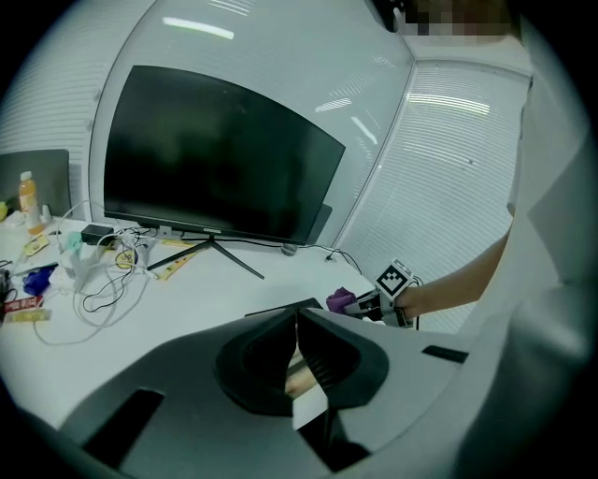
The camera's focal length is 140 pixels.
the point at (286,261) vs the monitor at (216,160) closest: The monitor at (216,160)
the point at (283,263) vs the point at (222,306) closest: The point at (222,306)
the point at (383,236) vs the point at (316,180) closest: The point at (316,180)
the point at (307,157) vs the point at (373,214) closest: The point at (307,157)
